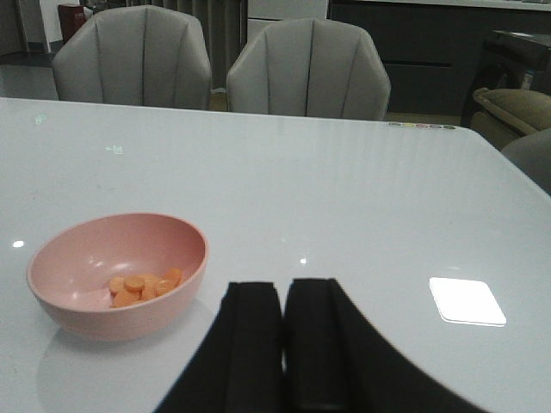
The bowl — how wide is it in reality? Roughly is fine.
5 in.
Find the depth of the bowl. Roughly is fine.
14 in.
